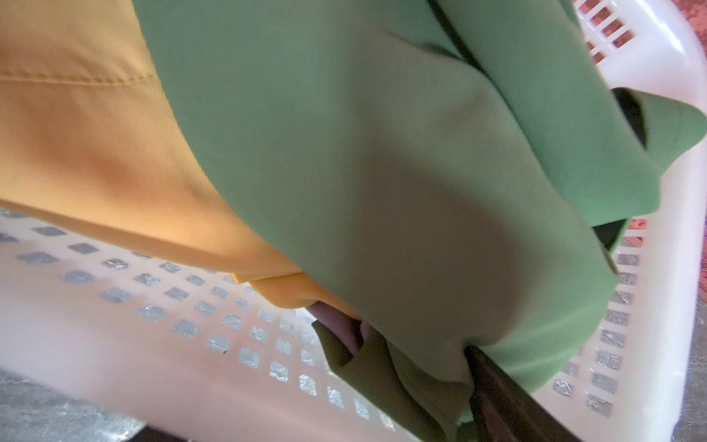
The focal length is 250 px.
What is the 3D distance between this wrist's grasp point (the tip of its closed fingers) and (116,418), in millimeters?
148

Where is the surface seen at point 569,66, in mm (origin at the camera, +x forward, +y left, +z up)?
(72, -63, 41)

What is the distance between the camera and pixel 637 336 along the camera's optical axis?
129mm

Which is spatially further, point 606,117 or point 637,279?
point 637,279

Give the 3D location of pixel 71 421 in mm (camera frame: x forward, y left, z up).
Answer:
(133, 150, -102)

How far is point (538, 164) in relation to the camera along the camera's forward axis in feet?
0.254

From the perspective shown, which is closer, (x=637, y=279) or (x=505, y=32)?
(x=505, y=32)

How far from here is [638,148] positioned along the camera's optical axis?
7.6cm

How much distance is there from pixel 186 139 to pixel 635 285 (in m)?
0.235

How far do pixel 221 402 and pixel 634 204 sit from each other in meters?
0.149

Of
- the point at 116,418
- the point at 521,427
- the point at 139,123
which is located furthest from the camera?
the point at 116,418

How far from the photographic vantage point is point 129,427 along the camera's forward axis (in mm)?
139

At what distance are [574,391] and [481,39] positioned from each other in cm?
17.4

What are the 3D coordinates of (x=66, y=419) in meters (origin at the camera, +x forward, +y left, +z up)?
(0.133, 0.153, -0.101)

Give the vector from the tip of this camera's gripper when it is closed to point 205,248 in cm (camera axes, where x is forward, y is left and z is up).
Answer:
(-0.1, 5.5, 4.0)

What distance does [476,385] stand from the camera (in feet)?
0.271

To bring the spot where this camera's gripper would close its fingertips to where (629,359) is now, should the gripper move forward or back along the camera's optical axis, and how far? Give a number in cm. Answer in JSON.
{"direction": "forward", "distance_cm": 3.1}

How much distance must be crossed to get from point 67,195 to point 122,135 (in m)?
0.026

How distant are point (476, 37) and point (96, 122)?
0.124 metres

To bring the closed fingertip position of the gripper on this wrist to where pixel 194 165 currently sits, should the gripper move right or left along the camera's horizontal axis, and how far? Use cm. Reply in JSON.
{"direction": "left", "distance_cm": 5.5}

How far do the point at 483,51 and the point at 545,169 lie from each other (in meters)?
0.040

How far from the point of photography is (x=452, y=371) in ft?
0.271

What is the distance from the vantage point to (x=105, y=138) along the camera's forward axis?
83mm

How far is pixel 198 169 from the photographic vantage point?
0.088m

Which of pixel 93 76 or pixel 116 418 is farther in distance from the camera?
pixel 116 418

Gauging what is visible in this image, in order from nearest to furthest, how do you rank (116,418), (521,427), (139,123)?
(521,427)
(139,123)
(116,418)

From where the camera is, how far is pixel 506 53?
0.072 meters
